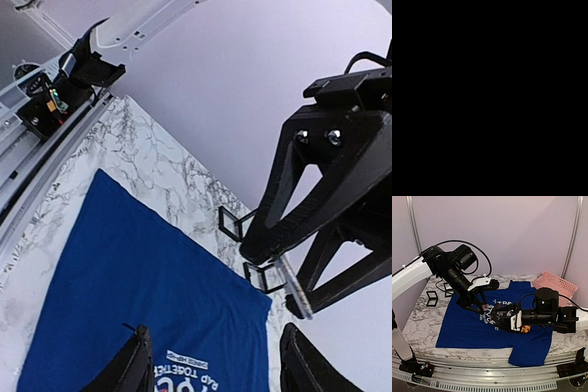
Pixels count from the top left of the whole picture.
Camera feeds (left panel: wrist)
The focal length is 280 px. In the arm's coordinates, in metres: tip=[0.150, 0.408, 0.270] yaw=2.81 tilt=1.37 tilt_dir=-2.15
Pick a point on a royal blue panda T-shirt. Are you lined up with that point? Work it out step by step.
Royal blue panda T-shirt: pixel (138, 278)
Going straight down, the gripper lands at: (30, 366)
Gap right in the picture ≈ 0.111 m
Gap up in the picture ≈ 0.162 m
Picture right, in the arm's axes = (cos(yaw), sin(yaw)) = (cos(2.81), sin(2.81)) = (-0.946, 0.326)
Picture up, in the arm's axes = (-sin(yaw), cos(yaw)) = (-0.326, -0.946)
Move = gap right × picture right + gap up × picture up = 0.111 × (-0.946, 0.326) + 0.162 × (-0.326, -0.946) = (-0.158, -0.117) m
New position = tip + move = (0.150, 0.408) + (-0.158, -0.117) = (-0.008, 0.291) m
Distance to move = √((-0.158)² + (-0.117)²) = 0.197 m
Lined up (within 0.02 m)? 0.197 ≥ 0.02, so no
